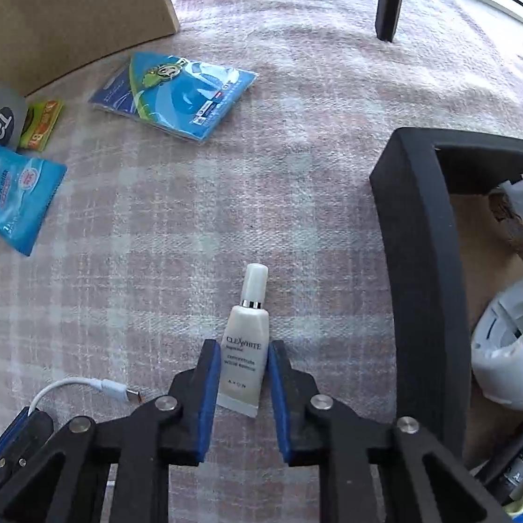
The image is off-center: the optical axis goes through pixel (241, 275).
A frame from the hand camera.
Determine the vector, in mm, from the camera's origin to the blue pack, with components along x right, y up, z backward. [-166, 53, -144]
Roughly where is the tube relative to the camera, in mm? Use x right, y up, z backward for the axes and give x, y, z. [2, -31, -114]
